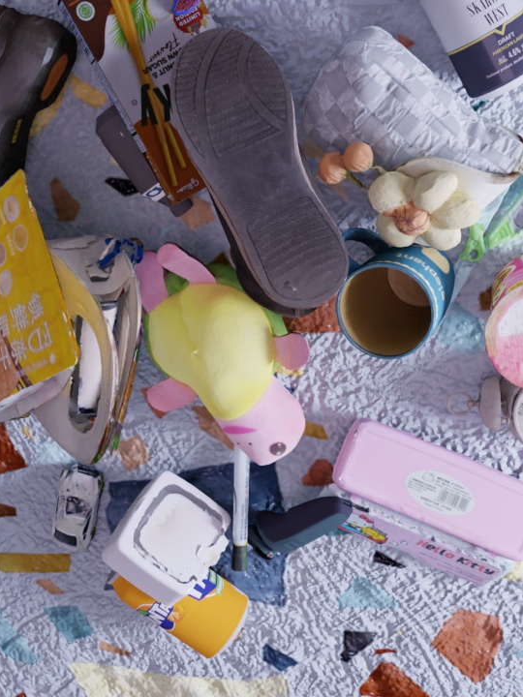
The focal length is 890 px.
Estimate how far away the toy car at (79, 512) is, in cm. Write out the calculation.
Endpoints: (85, 465), (68, 549)
Actual size ≈ 9.3 cm
Size in the image = √((85 − 68)² + (549 − 465)²) = 86 px
Distance = focal length × actual size ÷ size in the image = 890 × 9.3 ÷ 86 = 96.2 cm
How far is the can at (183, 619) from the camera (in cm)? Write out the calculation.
Endpoints: (115, 573), (223, 648)
Actual size ≈ 14.2 cm
Size in the image = √((223 − 115)² + (648 − 573)²) = 131 px
Distance = focal length × actual size ÷ size in the image = 890 × 14.2 ÷ 131 = 96.5 cm
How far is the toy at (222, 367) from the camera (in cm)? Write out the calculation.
Endpoints: (145, 252), (286, 455)
Actual size ≈ 22.9 cm
Size in the image = √((286 − 145)² + (455 − 252)²) = 247 px
Distance = focal length × actual size ÷ size in the image = 890 × 22.9 ÷ 247 = 82.5 cm
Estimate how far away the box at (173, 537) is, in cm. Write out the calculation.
Endpoints: (203, 493), (136, 587)
Actual size ≈ 11.7 cm
Size in the image = √((203 − 136)² + (587 − 493)²) = 115 px
Distance = focal length × actual size ÷ size in the image = 890 × 11.7 ÷ 115 = 90.5 cm
